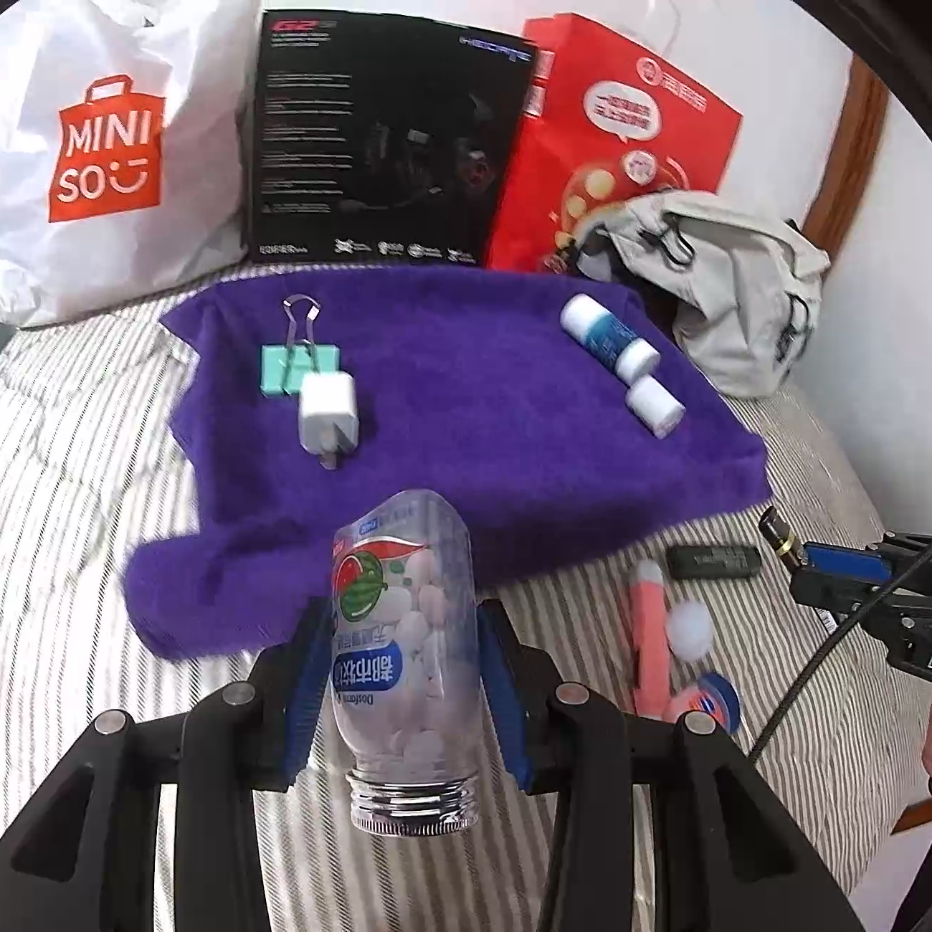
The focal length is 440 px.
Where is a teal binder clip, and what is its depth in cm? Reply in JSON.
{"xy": [285, 367], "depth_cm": 22.6}
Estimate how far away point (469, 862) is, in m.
0.117
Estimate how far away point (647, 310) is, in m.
0.352
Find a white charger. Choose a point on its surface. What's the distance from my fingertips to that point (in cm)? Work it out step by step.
Where the fingertips would meet: pixel (403, 611), depth ≈ 13.1 cm
White charger: pixel (329, 416), depth ≈ 19.3 cm
Forward = object depth − fingertip depth = 19.3 − 13.1 = 6.2 cm
Right of the fingertips ≈ -3.3 cm
Down from the fingertips ≈ -7.1 cm
Total distance = √(forward² + right² + down²) = √(6.2² + (-3.3)² + (-7.1)²) = 10.0 cm
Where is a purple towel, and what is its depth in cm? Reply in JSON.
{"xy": [484, 406], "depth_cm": 24.9}
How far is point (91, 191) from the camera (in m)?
0.179
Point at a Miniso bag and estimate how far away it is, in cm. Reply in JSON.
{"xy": [114, 186], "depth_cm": 18.4}
